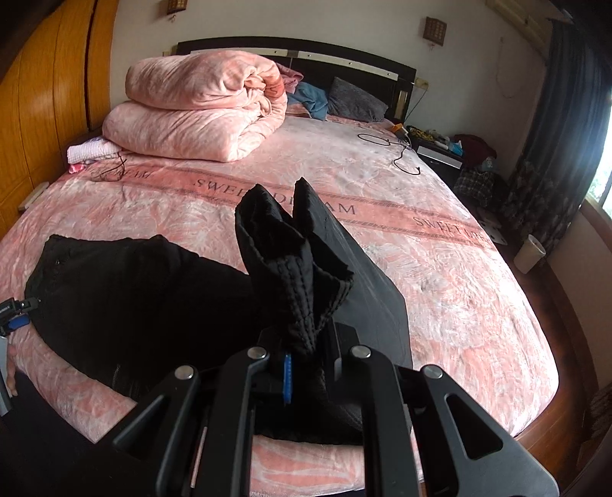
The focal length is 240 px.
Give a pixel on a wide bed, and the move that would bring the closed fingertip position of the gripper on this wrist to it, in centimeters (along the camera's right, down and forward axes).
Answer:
(440,267), offset (29.4, 0.1, 33.2)

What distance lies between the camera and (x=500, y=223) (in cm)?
186.7

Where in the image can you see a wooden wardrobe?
[46, 114]

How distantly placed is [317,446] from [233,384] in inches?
8.69

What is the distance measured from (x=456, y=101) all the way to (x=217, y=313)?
7.742 feet

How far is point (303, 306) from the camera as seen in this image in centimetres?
8.9

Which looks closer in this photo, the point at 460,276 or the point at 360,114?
the point at 460,276

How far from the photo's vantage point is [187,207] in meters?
0.46

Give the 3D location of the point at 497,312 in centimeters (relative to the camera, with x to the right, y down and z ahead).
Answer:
(43.4, 14.1, 39.1)

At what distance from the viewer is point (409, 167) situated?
0.92m

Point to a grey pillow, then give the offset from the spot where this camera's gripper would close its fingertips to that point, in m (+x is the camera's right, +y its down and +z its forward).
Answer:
(355, 101), offset (0.336, -1.076, 1.238)

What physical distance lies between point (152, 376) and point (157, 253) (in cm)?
18.7

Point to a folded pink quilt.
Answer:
[199,114]

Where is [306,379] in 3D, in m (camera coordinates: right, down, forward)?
(0.000, 0.057, 0.094)

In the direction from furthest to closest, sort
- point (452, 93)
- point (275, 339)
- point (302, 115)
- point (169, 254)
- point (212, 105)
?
point (452, 93) → point (302, 115) → point (212, 105) → point (169, 254) → point (275, 339)

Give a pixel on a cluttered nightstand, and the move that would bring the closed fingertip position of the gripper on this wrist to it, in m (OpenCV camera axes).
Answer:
[440,151], offset (1.039, -0.816, 1.375)

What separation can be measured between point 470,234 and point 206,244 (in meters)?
0.74

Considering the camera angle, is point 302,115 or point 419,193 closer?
point 419,193

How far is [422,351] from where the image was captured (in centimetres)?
30.4

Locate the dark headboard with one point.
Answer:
(344, 66)

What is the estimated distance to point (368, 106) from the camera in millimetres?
1377

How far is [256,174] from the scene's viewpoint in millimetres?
623

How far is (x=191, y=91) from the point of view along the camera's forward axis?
517mm
